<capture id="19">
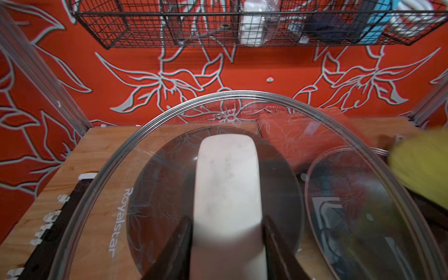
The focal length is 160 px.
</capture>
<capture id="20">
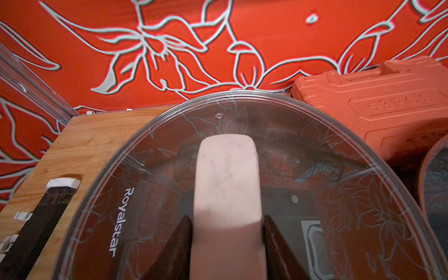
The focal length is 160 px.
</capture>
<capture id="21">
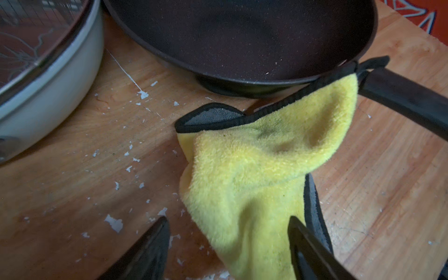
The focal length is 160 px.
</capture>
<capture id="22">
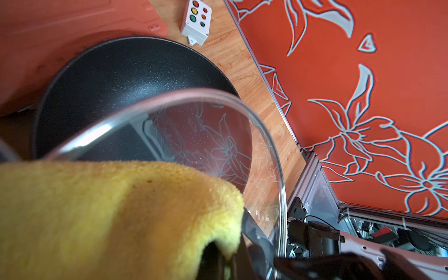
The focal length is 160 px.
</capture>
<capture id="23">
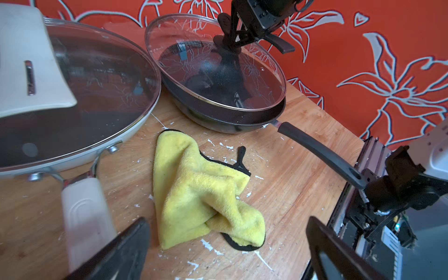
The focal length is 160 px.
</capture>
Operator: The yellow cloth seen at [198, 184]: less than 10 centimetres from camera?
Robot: No.
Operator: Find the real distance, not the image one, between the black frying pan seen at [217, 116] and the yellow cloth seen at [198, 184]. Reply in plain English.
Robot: Straight-line distance, the black frying pan seen at [217, 116] to the yellow cloth seen at [198, 184]: 12.8 centimetres.
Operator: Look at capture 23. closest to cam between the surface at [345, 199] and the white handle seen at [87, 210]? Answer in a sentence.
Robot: Comparing the surface at [345, 199] with the white handle seen at [87, 210], the nearer to the camera is the white handle seen at [87, 210].
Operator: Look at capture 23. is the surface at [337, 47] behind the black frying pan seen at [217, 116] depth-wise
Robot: Yes.
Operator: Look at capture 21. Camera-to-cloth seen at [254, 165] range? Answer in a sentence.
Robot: The depth of the cloth seen at [254, 165] is 11.8 centimetres.
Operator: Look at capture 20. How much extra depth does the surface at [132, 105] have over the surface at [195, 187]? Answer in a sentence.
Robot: Taking the surface at [195, 187] as the reference, the surface at [132, 105] is farther away by 33.3 centimetres.
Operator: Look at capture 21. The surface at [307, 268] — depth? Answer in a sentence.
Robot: The z-distance from the camera to the surface at [307, 268] is 7.1 centimetres.
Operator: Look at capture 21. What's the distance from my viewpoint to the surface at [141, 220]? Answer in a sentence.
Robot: Along the camera's viewing axis, the surface at [141, 220] is 15.1 centimetres out.
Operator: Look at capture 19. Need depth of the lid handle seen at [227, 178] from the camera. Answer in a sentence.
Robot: As far as I can tell, the lid handle seen at [227, 178] is 9.4 centimetres from the camera.
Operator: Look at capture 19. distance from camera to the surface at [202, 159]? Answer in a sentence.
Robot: The camera is separated from the surface at [202, 159] by 10.0 centimetres.
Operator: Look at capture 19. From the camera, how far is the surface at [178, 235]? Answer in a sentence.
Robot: Looking through the camera, the surface at [178, 235] is about 7.4 centimetres away.
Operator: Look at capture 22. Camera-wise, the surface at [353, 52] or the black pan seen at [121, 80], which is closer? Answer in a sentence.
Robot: Looking at the surface at [353, 52] and the black pan seen at [121, 80], the camera sits closer to the black pan seen at [121, 80].
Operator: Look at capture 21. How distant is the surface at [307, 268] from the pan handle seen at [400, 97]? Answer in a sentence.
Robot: The distance separating the pan handle seen at [400, 97] and the surface at [307, 268] is roughly 14.0 centimetres.
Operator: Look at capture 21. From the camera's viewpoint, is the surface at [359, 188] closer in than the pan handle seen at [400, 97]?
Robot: No.
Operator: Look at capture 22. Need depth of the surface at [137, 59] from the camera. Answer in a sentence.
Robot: The distance between the camera and the surface at [137, 59] comes out to 24.8 centimetres.
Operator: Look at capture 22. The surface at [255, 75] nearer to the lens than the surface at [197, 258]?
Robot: No.
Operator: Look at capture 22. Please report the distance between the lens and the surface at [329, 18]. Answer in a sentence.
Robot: The camera sees the surface at [329, 18] at a depth of 41.5 centimetres.
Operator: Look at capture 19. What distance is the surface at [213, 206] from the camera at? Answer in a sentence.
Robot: The z-distance from the camera to the surface at [213, 206] is 8.7 centimetres.
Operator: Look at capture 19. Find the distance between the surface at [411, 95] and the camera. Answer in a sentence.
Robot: The surface at [411, 95] has a depth from the camera of 54.5 centimetres.
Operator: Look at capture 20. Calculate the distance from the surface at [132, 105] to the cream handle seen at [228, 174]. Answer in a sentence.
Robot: The direct distance between the surface at [132, 105] and the cream handle seen at [228, 174] works out to 43.1 centimetres.
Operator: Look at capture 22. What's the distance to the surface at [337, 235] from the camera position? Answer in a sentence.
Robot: The depth of the surface at [337, 235] is 37.5 centimetres.
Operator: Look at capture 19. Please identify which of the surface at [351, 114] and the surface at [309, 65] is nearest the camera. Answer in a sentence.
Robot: Of the surface at [309, 65] and the surface at [351, 114], the one nearer the lens is the surface at [309, 65].
